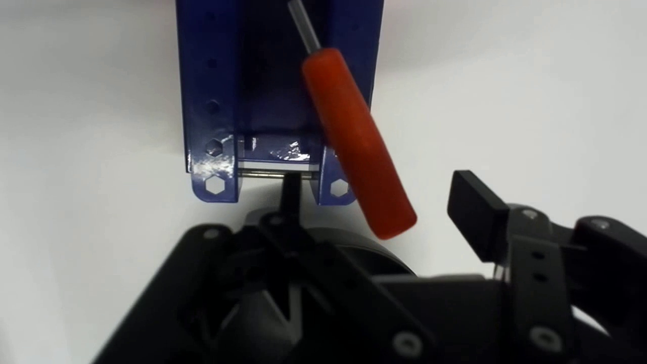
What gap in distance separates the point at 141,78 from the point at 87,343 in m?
0.242

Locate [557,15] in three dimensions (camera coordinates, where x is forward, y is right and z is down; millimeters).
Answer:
(279, 174, -126)

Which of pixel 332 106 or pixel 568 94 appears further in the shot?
pixel 568 94

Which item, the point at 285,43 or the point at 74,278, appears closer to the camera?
the point at 285,43

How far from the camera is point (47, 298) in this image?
1.042 feet

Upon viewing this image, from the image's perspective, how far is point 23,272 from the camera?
1.016 feet

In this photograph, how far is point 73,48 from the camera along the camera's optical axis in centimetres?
26.5

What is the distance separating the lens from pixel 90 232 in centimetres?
30.4

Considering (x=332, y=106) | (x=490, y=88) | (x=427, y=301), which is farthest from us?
(x=490, y=88)

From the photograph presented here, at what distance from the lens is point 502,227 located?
0.424 ft

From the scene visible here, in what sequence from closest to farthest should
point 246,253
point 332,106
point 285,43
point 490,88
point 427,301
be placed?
point 427,301, point 246,253, point 332,106, point 285,43, point 490,88

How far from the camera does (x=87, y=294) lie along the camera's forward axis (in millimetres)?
319

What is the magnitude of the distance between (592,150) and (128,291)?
41.2cm

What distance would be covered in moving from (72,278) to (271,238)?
0.954ft

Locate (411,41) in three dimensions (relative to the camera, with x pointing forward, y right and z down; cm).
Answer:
(27.7, 6.4, -10.7)

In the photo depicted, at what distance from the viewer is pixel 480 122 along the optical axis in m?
0.297

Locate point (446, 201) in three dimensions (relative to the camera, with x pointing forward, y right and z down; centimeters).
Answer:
(31.5, 10.2, 1.6)

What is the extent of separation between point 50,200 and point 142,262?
8.5cm

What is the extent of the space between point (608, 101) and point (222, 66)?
0.300 m

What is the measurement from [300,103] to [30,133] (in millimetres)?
205

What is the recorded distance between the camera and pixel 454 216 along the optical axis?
0.565ft

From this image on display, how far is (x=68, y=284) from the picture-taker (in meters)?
0.316
